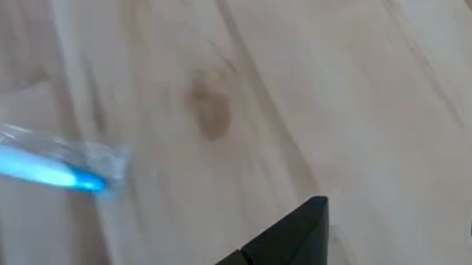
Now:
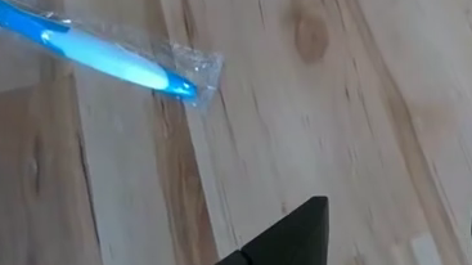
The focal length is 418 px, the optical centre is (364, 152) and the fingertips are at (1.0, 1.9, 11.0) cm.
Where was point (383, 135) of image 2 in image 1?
[288, 202]
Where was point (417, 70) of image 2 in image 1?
[318, 131]
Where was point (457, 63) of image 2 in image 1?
[357, 119]
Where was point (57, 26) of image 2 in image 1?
out of view
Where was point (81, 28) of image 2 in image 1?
out of view
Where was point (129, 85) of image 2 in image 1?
[43, 186]
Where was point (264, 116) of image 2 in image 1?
[172, 198]
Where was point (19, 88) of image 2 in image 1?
out of view
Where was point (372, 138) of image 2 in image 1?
[276, 206]
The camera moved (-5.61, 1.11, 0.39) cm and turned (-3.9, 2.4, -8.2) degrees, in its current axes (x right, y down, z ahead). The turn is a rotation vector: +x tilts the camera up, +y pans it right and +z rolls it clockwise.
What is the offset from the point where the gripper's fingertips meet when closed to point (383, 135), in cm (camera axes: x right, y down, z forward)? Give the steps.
In image 1: (288, 202)
Lens distortion: small
Without the rotation = (288, 202) rotated by (3.9, -2.4, 8.2) degrees = (266, 161)
Disparity in x = 266 - 383 = -117 px
Pixels from centre = 266 - 364 = -98 px
Depth = (focal length * move right - pixels from centre * move ahead) / disparity = (418 * (-5.61) - (-98) * 0.39) / (-117) = (-2344.98 - (-38.22)) / (-117) = -2306.76 / (-117) = 19.7 cm
Right of the camera = (x - centre x) * depth / focal length = (383 - 364) * 19.7 / 418 = 0.9 cm
Down from the camera = (y - centre y) * depth / focal length = (135 - 152) * 19.7 / 418 = -0.8 cm
Offset = (right, down, depth) - fingertips = (0.9, -0.8, 19.7) - (1.0, 1.9, 11.0) = (-0.1, -2.7, 8.7) cm
Between the fingers? no
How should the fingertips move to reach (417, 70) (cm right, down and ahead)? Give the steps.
In image 1: (318, 131)
Lens distortion: small
Without the rotation = (318, 131) rotated by (3.9, -2.4, 8.2) degrees = (305, 95)
Disparity in x = 305 - 417 = -112 px
Pixels from centre = 305 - 364 = -59 px
Depth = (focal length * move right - pixels from centre * move ahead) / disparity = (418 * (-5.61) - (-59) * 0.39) / (-112) = (-2344.98 - (-23.01)) / (-112) = -2321.97 / (-112) = 20.7 cm
Right of the camera = (x - centre x) * depth / focal length = (417 - 364) * 20.7 / 418 = 2.6 cm
Down from the camera = (y - centre y) * depth / focal length = (70 - 152) * 20.7 / 418 = -4.1 cm
Offset = (right, down, depth) - fingertips = (2.6, -4.1, 20.7) - (1.0, 1.9, 11.0) = (1.6, -6.0, 9.7) cm
Between the fingers? no
